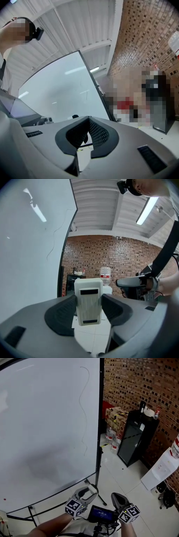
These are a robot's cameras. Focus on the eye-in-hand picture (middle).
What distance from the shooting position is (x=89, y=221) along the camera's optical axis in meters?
1.687

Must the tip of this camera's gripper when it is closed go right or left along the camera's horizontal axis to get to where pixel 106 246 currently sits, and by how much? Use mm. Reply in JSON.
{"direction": "right", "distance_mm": 585}

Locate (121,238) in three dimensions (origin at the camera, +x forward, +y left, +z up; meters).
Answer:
(1.645, -1.226, 1.120)

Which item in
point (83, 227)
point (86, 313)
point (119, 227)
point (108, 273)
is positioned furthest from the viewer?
point (83, 227)

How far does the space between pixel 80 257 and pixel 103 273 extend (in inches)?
39.99

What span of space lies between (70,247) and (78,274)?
1.168 m

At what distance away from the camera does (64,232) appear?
12.70 inches

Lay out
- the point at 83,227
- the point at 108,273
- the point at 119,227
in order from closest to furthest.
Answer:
the point at 108,273 < the point at 119,227 < the point at 83,227

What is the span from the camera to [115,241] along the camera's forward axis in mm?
1677

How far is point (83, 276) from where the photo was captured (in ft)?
4.801

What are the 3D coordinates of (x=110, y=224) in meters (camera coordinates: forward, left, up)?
(1.675, -0.826, 1.765)

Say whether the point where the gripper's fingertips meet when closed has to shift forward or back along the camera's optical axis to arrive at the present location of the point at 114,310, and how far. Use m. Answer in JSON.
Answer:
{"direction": "back", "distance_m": 0.048}

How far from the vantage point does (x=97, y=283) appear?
100 mm

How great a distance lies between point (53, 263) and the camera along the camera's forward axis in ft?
0.898

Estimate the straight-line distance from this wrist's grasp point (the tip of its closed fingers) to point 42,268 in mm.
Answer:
255

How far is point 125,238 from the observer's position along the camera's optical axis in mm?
1620

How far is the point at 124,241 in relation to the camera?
1.621 m

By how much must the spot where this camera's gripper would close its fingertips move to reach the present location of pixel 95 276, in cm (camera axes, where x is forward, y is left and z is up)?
(157.4, -20.0, -22.8)

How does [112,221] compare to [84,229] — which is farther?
[84,229]

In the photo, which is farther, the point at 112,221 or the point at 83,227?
the point at 83,227

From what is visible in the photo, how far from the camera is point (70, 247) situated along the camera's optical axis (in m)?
1.960

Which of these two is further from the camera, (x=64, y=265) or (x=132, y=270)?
(x=64, y=265)

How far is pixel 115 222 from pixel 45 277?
227.8cm

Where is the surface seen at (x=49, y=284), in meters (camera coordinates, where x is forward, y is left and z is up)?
(0.249, 0.227, -0.089)

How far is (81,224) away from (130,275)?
2785 millimetres

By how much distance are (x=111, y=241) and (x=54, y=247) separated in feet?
6.406

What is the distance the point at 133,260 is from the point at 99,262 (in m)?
1.222
